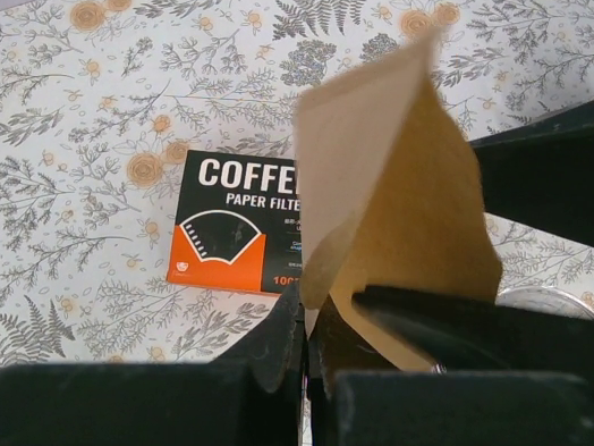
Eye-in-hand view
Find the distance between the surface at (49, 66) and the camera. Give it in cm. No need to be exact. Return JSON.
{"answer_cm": 51}
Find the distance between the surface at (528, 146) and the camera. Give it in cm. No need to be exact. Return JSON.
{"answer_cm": 11}
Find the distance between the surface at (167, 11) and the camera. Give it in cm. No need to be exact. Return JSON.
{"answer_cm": 53}
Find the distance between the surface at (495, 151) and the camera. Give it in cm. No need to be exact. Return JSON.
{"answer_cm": 12}
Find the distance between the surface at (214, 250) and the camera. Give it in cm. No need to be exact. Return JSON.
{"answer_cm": 42}
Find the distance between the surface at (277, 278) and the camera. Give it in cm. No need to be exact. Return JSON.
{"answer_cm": 41}
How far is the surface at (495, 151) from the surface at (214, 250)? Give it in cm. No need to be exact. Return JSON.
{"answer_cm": 33}
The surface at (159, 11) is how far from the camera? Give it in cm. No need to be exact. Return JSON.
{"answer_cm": 53}
